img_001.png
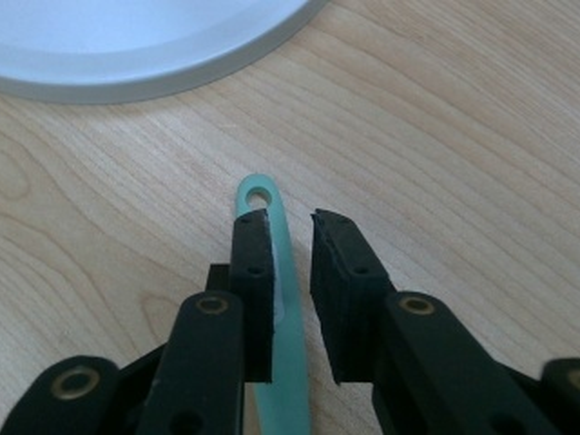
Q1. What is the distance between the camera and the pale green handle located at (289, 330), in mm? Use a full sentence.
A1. The pale green handle located at (289, 330) has a depth from the camera of 98 millimetres.

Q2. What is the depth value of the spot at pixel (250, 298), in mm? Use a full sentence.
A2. From the lens, the spot at pixel (250, 298) is about 74 millimetres away.

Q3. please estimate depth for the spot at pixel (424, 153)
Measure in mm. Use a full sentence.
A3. From the look of it, the spot at pixel (424, 153) is 140 millimetres from the camera.

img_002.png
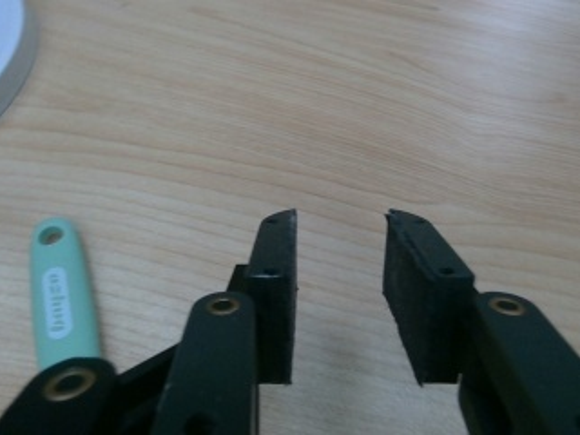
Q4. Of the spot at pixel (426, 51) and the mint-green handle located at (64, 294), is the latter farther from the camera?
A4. Nope.

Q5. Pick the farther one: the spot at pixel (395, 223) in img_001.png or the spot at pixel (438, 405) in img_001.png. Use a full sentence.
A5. In terms of distance to the camera, between the spot at pixel (395, 223) in img_001.png and the spot at pixel (438, 405) in img_001.png the larger belongs to the spot at pixel (395, 223) in img_001.png.

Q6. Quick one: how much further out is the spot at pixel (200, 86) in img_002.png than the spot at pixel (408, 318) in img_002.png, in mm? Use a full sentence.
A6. Depth-wise, the spot at pixel (200, 86) in img_002.png exceeds the spot at pixel (408, 318) in img_002.png by 112 millimetres.

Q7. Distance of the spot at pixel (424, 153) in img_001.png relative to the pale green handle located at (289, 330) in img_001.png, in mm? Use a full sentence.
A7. The distance separating the pale green handle located at (289, 330) in img_001.png and the spot at pixel (424, 153) in img_001.png is roughly 80 millimetres.

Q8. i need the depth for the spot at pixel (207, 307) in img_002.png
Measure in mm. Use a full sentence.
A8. Relative to the camera, the spot at pixel (207, 307) in img_002.png sits at a depth of 70 millimetres.

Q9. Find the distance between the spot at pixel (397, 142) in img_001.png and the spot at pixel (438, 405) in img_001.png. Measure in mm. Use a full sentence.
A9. The distance of the spot at pixel (397, 142) in img_001.png from the spot at pixel (438, 405) in img_001.png is about 103 millimetres.

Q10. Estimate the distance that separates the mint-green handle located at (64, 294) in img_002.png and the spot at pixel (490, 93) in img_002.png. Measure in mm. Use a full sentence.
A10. Measured in 3D, the distance from the mint-green handle located at (64, 294) in img_002.png to the spot at pixel (490, 93) in img_002.png is 216 millimetres.

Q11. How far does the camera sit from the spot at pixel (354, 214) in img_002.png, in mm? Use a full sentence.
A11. The spot at pixel (354, 214) in img_002.png appears at a camera distance of 160 millimetres.

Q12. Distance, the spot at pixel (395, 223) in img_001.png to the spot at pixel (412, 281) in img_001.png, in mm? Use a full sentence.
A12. Going straight from the spot at pixel (395, 223) in img_001.png to the spot at pixel (412, 281) in img_001.png covers 19 millimetres.

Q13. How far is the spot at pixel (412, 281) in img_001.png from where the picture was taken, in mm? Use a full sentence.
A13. Seen from the camera, the spot at pixel (412, 281) in img_001.png lies at a depth of 130 millimetres.

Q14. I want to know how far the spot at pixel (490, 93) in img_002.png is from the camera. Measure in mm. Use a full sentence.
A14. The z-distance from the camera to the spot at pixel (490, 93) in img_002.png is 206 millimetres.

